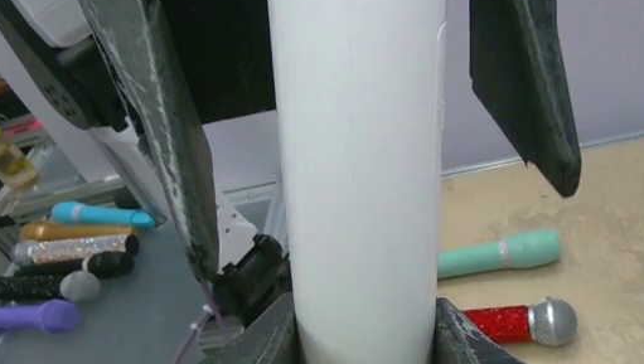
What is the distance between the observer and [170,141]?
133 millimetres

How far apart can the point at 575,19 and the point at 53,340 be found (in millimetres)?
875

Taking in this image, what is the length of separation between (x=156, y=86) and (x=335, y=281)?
6.6cm

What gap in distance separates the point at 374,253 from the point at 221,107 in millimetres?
109

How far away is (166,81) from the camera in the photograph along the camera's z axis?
5.39 inches

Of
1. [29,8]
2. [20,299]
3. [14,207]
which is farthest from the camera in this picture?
[14,207]

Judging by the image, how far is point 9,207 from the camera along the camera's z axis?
130.4 cm

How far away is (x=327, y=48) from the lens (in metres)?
0.094

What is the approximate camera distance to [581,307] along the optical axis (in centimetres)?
58.2

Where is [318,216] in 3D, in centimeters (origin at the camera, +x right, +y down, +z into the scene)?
(-0.1, 0.7, 10.5)

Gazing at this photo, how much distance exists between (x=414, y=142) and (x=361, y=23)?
0.023 meters

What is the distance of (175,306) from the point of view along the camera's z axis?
80.1 cm

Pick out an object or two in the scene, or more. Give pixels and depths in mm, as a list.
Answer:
- handle (362, 151): 98 mm

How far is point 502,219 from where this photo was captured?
0.726 metres

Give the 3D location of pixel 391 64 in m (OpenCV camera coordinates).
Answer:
(0.012, -0.020, 0.094)

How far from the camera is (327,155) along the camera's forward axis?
0.329ft

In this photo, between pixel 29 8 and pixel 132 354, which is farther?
pixel 132 354

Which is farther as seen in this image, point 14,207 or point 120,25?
point 14,207
